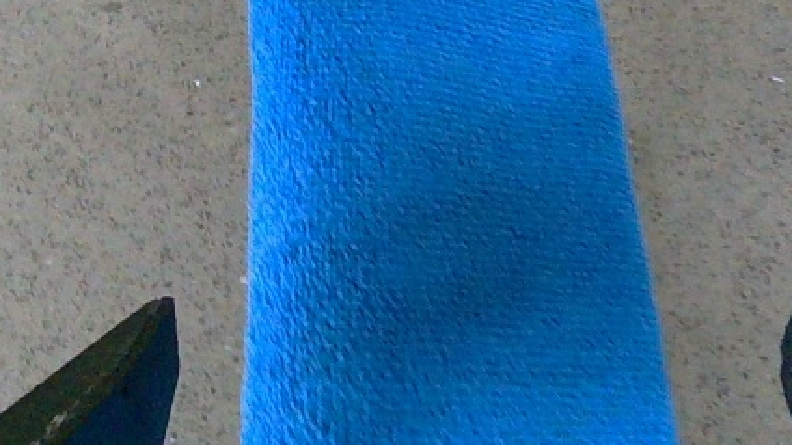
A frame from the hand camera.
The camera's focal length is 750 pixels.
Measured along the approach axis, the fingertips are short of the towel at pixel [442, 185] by 67 millimeters.
